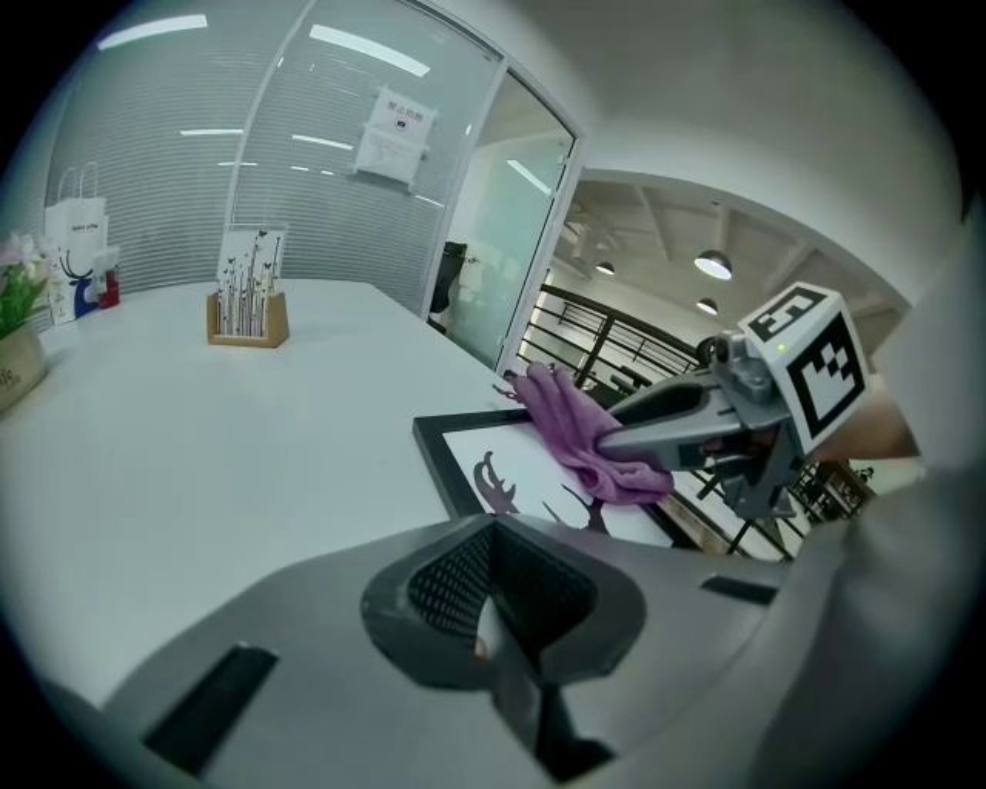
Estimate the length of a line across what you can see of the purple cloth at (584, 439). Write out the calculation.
True span ≈ 5.4 cm
Opposite edges: (562, 462), (610, 414)
Apparent span = √((610 - 562)² + (462 - 414)²) = 68 px
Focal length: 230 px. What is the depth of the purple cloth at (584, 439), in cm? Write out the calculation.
Depth = focal length × true span / apparent span = 230 × 5.4 / 68 = 18.3 cm
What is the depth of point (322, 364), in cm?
21.5
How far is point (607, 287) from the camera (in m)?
4.053
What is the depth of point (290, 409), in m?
0.148
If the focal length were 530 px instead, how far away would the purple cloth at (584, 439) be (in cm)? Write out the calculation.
Depth = focal length × true span / apparent span = 530 × 5.4 / 68 = 42.1 cm
